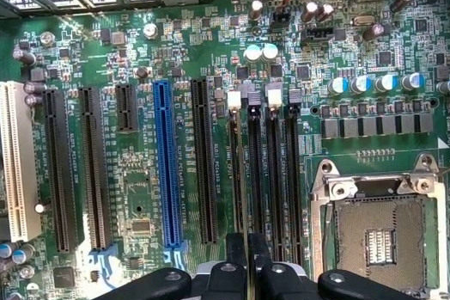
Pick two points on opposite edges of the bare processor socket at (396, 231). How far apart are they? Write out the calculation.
Real span ≈ 7.7 cm
Opposite edges: (313, 237), (446, 229)
Span in the image = √((446 - 313)² + (237 - 229)²) = 133 px
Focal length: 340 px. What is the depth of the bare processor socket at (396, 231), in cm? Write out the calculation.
Distance from the camera = focal length · real span / span in the image = 340 · 7.7 / 133 = 19.7 cm
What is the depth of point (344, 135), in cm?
18.5
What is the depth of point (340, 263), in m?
0.19
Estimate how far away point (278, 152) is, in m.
0.19
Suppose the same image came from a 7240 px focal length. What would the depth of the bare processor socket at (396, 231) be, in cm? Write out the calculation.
Distance from the camera = focal length · real span / span in the image = 7240 · 7.7 / 133 = 419.2 cm
